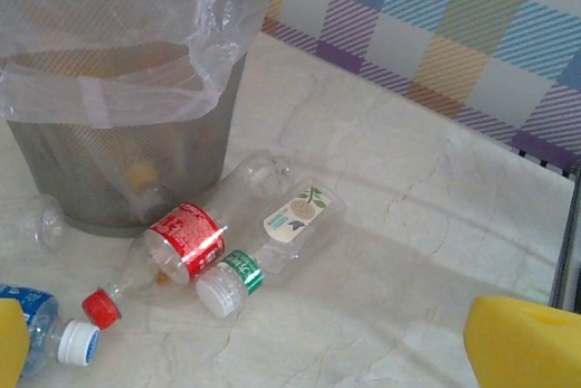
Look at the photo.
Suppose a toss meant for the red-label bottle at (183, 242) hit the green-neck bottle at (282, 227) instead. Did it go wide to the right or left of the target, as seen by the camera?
right
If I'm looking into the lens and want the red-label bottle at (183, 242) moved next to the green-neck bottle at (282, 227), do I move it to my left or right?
left
